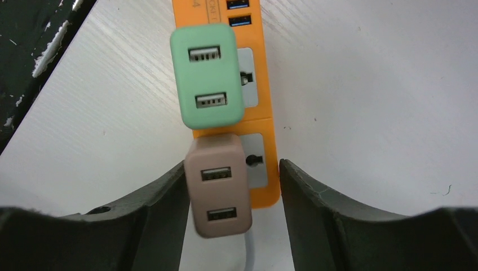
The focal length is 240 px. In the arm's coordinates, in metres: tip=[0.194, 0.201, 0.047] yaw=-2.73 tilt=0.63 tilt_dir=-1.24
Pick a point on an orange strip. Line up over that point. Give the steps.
Orange strip: at (261, 69)
Where the gripper would land: (235, 163)
Error right in the image ≈ 0.015 m
Error up in the image ≈ 0.055 m
Image right, in the arm's axes = (cos(yaw), sin(yaw)) = (cos(-2.73), sin(-2.73)) = (-0.916, -0.400)
Image up, in the arm's axes = (-sin(yaw), cos(yaw)) = (0.400, -0.916)
Move = error right * image right + error up * image up = 0.015 * (-0.916, -0.400) + 0.055 * (0.400, -0.916) = (0.008, -0.056) m
Goal = tip + move = (0.194, 0.201) + (0.008, -0.056) = (0.202, 0.145) m
Length of the move = sqrt(0.008^2 + (-0.056)^2) = 0.057 m
Already lined up (within 0.02 m)? 0.057 >= 0.02, so no
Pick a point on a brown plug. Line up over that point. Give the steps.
Brown plug: at (218, 192)
Where the gripper would land: (235, 163)
Error right in the image ≈ -0.010 m
Error up in the image ≈ 0.003 m
Image right, in the arm's axes = (cos(yaw), sin(yaw)) = (cos(-2.73), sin(-2.73)) = (-0.916, -0.400)
Image up, in the arm's axes = (-sin(yaw), cos(yaw)) = (0.400, -0.916)
Move = error right * image right + error up * image up = -0.010 * (-0.916, -0.400) + 0.003 * (0.400, -0.916) = (0.010, 0.001) m
Goal = tip + move = (0.194, 0.201) + (0.010, 0.001) = (0.204, 0.202) m
Length of the move = sqrt(0.010^2 + 0.001^2) = 0.010 m
Already lined up (within 0.02 m)? 0.010 < 0.02, so yes
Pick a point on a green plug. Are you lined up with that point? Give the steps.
Green plug: at (208, 79)
Where the gripper would land: (235, 163)
Error right in the image ≈ -0.013 m
Error up in the image ≈ 0.051 m
Image right, in the arm's axes = (cos(yaw), sin(yaw)) = (cos(-2.73), sin(-2.73)) = (-0.916, -0.400)
Image up, in the arm's axes = (-sin(yaw), cos(yaw)) = (0.400, -0.916)
Move = error right * image right + error up * image up = -0.013 * (-0.916, -0.400) + 0.051 * (0.400, -0.916) = (0.032, -0.042) m
Goal = tip + move = (0.194, 0.201) + (0.032, -0.042) = (0.226, 0.159) m
Length of the move = sqrt(0.032^2 + (-0.042)^2) = 0.053 m
Lined up (within 0.02 m)? 0.053 >= 0.02, so no
